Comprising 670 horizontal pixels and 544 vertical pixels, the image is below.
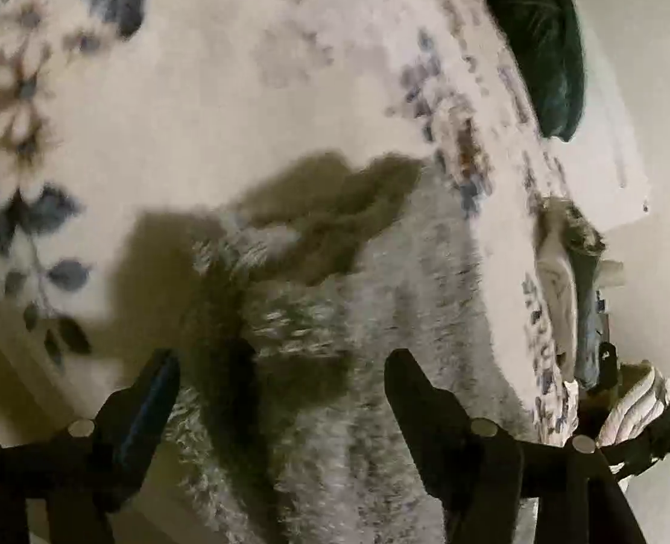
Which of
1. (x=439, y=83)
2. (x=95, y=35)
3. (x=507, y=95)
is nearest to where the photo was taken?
(x=95, y=35)

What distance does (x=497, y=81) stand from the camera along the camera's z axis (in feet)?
1.986

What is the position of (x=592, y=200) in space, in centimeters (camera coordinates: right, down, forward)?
(142.6, -36.5, 166.7)

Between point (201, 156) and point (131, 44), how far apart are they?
0.075 metres

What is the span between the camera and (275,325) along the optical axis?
0.132 m

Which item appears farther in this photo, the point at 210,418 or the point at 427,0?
the point at 427,0

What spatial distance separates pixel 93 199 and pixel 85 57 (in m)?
0.076

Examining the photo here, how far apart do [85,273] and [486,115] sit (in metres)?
0.514

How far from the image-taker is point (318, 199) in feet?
0.678

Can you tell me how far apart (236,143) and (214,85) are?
3.6 centimetres

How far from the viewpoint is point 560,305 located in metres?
0.532

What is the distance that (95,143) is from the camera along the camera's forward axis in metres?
0.132

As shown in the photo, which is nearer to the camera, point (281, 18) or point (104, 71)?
point (104, 71)

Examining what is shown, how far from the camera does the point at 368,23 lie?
10.87 inches

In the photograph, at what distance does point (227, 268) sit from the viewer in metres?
0.145

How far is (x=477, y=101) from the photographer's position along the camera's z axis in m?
0.450

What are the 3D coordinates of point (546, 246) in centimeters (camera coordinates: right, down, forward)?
(35.7, -3.8, 55.7)

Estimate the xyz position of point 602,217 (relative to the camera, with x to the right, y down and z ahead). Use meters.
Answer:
(1.515, -0.281, 1.691)

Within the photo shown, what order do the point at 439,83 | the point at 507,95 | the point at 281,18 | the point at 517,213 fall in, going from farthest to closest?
the point at 507,95 > the point at 517,213 > the point at 439,83 > the point at 281,18

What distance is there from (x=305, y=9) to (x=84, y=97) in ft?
0.566

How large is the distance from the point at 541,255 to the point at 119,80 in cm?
58.9

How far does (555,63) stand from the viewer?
0.971m
